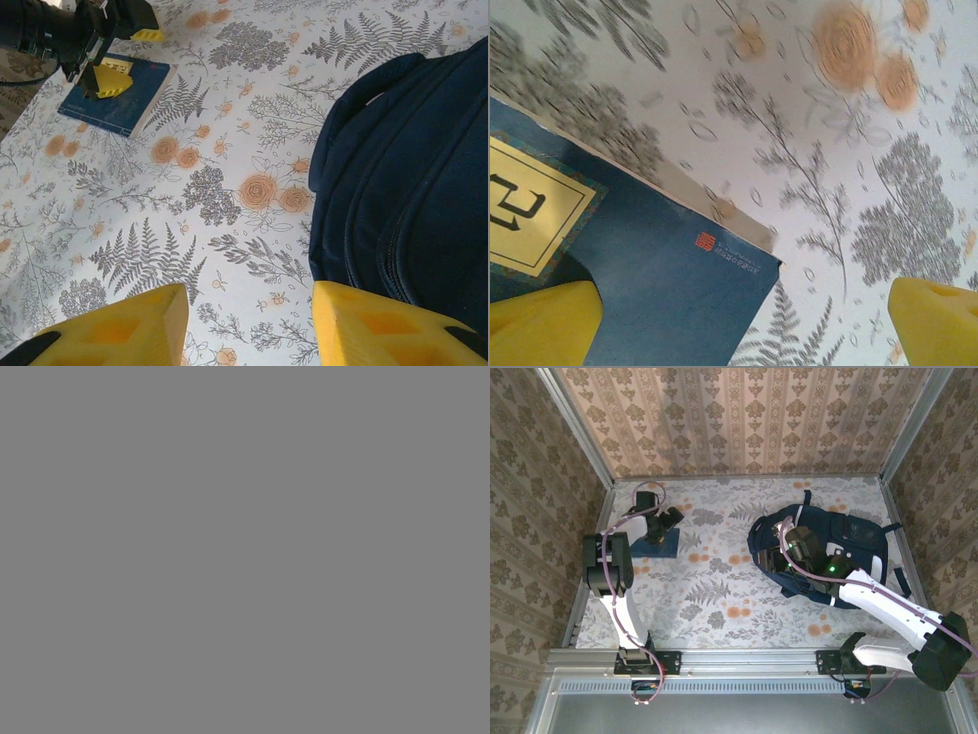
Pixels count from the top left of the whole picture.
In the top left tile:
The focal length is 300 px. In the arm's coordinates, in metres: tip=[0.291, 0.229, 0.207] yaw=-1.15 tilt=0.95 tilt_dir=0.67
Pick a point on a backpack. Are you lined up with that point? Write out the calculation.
Backpack: pixel (412, 175)
Spot straight below the gripper: (322, 318)
Error right in the picture: about 0.074 m
Error up in the picture: about 0.069 m
Picture right, in the arm's axes = (cos(yaw), sin(yaw)) = (cos(-1.15), sin(-1.15)) = (0.408, -0.913)
Picture up, in the arm's axes = (-sin(yaw), cos(yaw)) = (0.913, 0.408)
Move = error right * picture right + error up * picture up = 0.074 * (0.408, -0.913) + 0.069 * (0.913, 0.408) = (0.093, -0.039) m
New position = tip + move = (0.291, 0.229) + (0.093, -0.039) = (0.384, 0.190) m
Length of the move = sqrt(0.093^2 + (-0.039)^2) = 0.101 m
Lined up (within 0.02 m)? 0.101 >= 0.02, so no
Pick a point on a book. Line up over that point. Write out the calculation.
Book: pixel (114, 99)
Spot straight below the gripper: (322, 318)
Error right in the picture: about -0.270 m
Error up in the picture: about 0.314 m
Picture right, in the arm's axes = (cos(yaw), sin(yaw)) = (cos(-1.15), sin(-1.15)) = (0.408, -0.913)
Picture up, in the arm's axes = (-sin(yaw), cos(yaw)) = (0.913, 0.408)
Move = error right * picture right + error up * picture up = -0.270 * (0.408, -0.913) + 0.314 * (0.913, 0.408) = (0.177, 0.375) m
New position = tip + move = (0.291, 0.229) + (0.177, 0.375) = (0.468, 0.604) m
Length of the move = sqrt(0.177^2 + 0.375^2) = 0.415 m
Lined up before the move (within 0.02 m)? 0.415 >= 0.02, so no
